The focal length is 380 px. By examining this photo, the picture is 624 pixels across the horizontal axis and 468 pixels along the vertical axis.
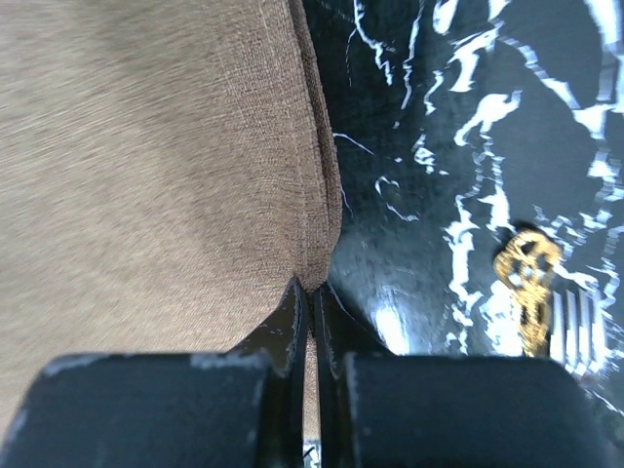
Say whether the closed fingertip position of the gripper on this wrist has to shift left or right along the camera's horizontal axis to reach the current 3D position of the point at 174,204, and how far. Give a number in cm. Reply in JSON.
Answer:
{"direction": "left", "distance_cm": 5.4}

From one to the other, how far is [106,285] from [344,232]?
0.111 metres

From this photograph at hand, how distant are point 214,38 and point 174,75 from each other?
0.018 meters

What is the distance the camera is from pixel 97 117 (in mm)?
133

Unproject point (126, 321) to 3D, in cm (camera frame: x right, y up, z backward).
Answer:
(-9.2, -4.0, -18.4)

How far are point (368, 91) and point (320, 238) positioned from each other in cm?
5.7

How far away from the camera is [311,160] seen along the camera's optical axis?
0.450 ft

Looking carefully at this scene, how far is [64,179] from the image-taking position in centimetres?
14.7

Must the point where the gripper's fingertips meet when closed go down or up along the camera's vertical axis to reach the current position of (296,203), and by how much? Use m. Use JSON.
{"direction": "up", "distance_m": 0.033}

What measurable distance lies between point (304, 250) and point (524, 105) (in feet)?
0.308

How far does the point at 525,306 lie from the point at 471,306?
0.024 metres

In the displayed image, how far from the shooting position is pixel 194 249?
0.527ft

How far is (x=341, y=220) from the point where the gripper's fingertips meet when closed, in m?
0.029

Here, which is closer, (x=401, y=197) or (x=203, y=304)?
(x=401, y=197)

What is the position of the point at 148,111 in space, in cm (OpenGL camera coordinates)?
(-5.8, 4.4, -13.2)

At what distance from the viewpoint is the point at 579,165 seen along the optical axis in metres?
0.137

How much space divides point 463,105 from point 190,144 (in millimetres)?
96

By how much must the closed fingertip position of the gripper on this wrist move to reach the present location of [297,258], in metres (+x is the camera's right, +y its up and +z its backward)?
(-0.006, 0.011, -0.010)

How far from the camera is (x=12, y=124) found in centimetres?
13.5

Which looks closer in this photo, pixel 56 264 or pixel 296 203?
pixel 296 203

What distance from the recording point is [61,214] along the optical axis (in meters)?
0.154

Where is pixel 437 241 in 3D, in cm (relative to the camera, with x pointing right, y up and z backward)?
(4.9, -0.1, -15.6)

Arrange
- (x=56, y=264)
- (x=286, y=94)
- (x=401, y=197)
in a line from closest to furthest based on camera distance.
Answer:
(x=286, y=94) < (x=401, y=197) < (x=56, y=264)

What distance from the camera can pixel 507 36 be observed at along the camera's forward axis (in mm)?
118

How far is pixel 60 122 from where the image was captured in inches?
5.30

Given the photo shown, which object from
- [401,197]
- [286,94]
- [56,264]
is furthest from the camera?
[56,264]
